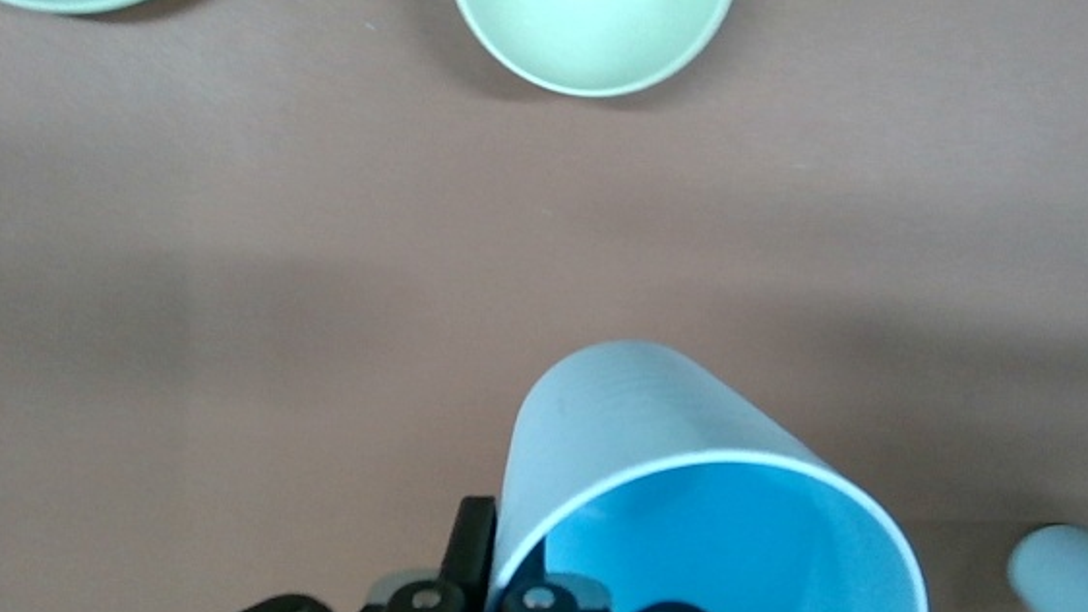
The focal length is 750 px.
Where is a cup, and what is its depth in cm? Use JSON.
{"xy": [661, 489], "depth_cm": 20.7}
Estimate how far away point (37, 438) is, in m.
0.430
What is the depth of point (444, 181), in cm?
41.3
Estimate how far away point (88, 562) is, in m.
0.448
